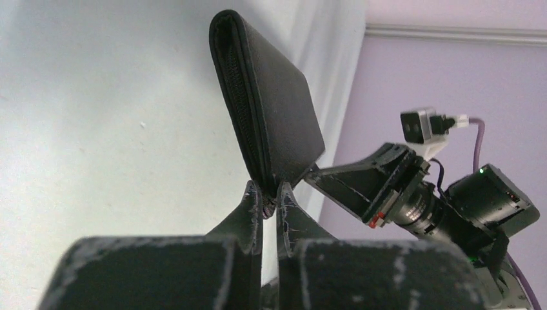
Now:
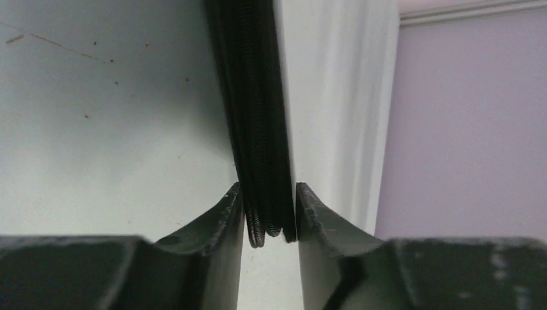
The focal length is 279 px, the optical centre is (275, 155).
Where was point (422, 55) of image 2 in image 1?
[380, 61]
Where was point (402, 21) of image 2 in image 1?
[367, 30]
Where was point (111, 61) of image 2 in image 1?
out of view
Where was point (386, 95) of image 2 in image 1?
[347, 86]
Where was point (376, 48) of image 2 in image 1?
[348, 38]
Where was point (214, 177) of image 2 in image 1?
hidden
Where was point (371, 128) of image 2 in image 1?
[334, 107]
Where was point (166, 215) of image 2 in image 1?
[199, 52]
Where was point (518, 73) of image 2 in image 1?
[450, 88]
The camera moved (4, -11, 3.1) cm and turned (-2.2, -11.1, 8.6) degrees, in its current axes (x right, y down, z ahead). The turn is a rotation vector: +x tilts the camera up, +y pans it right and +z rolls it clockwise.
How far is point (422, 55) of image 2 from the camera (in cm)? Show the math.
Match in image 1: (380, 61)
Lens distortion: small
Without the rotation = (380, 61) rotated by (2.2, 11.1, -8.6) degrees = (431, 19)
Parallax in y = 19 - 55 = -36 px
Pixels from centre = 19 - 155 = -136 px
Depth = (focal length * move down - pixels from centre * move ahead) / parallax = (279 * (-11) - (-136) * 3.1) / (-36) = (-3069 - (-421.6)) / (-36) = -2647.4 / (-36) = 73.5 cm
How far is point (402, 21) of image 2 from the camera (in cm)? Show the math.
Match in image 1: (367, 30)
Lens distortion: small
Without the rotation = (367, 30) rotated by (2.2, 11.1, -8.6) degrees = (411, -12)
Parallax in y = -12 - 21 = -33 px
Pixels from centre = -12 - 155 = -167 px
Depth = (focal length * move down - pixels from centre * move ahead) / parallax = (279 * (-11) - (-167) * 3.1) / (-33) = (-3069 - (-517.7)) / (-33) = -2551.3 / (-33) = 77.3 cm
